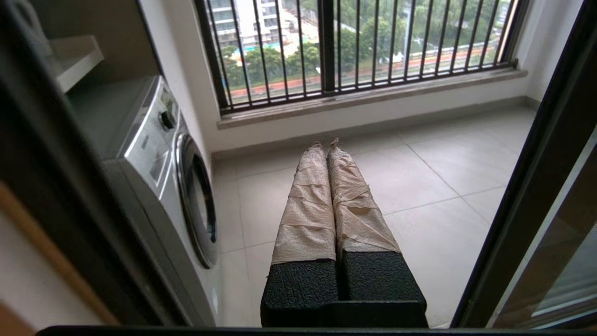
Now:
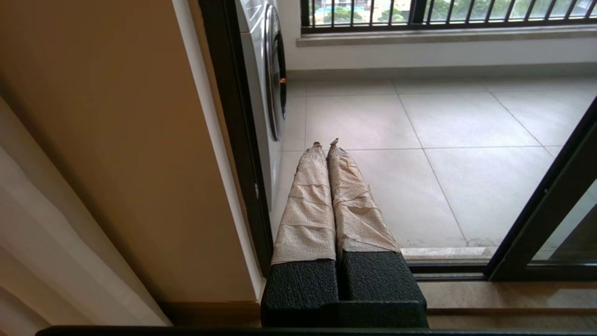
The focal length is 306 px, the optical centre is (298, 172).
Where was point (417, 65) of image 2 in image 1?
[338, 128]
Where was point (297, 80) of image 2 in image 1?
[225, 160]
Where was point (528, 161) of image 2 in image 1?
[452, 214]
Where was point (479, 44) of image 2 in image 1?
[388, 102]
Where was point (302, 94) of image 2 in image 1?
[233, 176]
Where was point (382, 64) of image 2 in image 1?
[305, 132]
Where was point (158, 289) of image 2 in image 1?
out of view
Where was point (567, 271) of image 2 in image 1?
out of view
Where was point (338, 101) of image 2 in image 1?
[270, 179]
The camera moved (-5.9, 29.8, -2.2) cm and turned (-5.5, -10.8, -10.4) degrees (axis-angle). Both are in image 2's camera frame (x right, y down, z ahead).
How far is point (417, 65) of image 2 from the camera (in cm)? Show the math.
Match in image 1: (338, 128)
Lens distortion: small
Without the rotation = (338, 128) rotated by (5.5, 10.8, 10.4) degrees = (411, 109)
Parallax in y = 109 - 65 = 44 px
Pixels from centre = 109 - 172 = -63 px
Depth = (focal length × move down - pixels from centre × move ahead) / parallax = (306 × 29.8 - (-63) × (-2.2)) / 44 = (9118.8 - 138.6) / 44 = 8980.2 / 44 = 204.1 cm
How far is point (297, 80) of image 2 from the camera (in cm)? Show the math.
Match in image 1: (225, 160)
Lens distortion: small
Without the rotation = (225, 160) rotated by (5.5, 10.8, 10.4) degrees = (289, 123)
Parallax in y = 123 - 80 = 43 px
Pixels from centre = 123 - 172 = -49 px
Depth = (focal length × move down - pixels from centre × move ahead) / parallax = (306 × 29.8 - (-49) × (-2.2)) / 43 = (9118.8 - 107.8) / 43 = 9011 / 43 = 209.6 cm
